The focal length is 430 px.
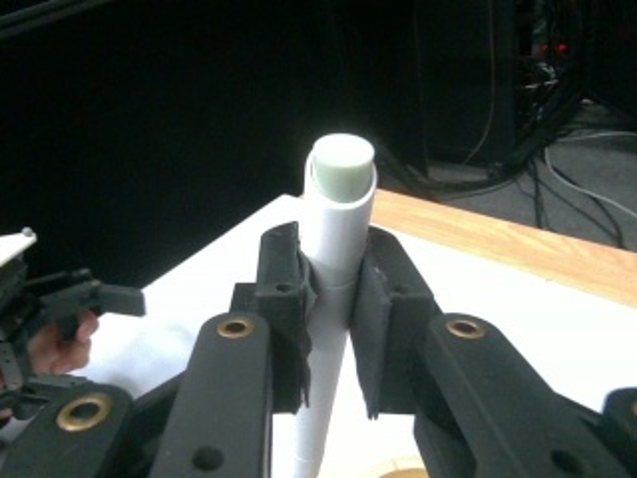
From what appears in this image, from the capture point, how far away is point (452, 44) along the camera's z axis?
4.870ft

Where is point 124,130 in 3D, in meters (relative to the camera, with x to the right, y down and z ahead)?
(-0.504, -0.282, 1.082)

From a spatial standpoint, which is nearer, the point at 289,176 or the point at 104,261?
the point at 104,261

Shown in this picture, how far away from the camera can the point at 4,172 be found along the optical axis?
914mm

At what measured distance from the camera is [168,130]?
1.167 metres

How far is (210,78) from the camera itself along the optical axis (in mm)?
1217

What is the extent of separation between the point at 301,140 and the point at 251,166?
230mm

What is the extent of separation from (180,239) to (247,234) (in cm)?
72.7

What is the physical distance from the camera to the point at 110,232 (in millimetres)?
1121

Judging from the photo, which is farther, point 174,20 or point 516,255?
point 174,20

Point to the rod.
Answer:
(339, 218)

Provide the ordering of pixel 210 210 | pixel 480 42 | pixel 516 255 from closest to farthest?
pixel 516 255 < pixel 210 210 < pixel 480 42

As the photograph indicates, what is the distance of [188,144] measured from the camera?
1224mm

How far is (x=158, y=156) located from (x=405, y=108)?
892 mm

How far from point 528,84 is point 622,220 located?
59.7cm

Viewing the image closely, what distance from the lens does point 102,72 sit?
1.008 metres

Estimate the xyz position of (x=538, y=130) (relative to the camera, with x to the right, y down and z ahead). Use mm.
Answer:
(848, -421, 1748)

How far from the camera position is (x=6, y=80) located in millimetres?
878
